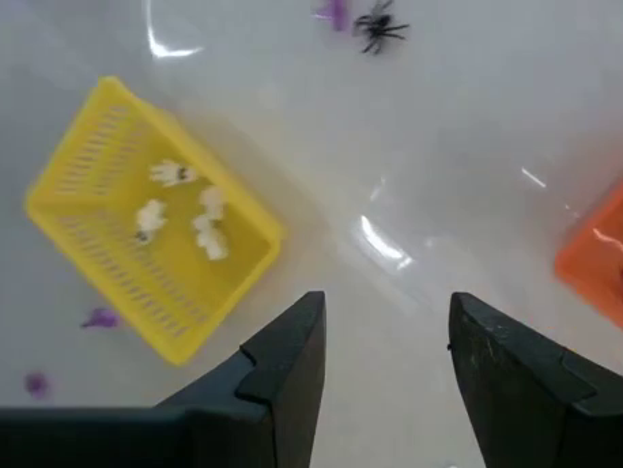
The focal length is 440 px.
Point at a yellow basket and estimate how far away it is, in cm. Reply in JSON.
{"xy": [173, 291], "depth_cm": 32.0}
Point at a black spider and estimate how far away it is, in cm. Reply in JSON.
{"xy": [373, 22], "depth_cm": 27.6}
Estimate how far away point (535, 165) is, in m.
0.266
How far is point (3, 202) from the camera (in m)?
0.367
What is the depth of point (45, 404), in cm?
38.7
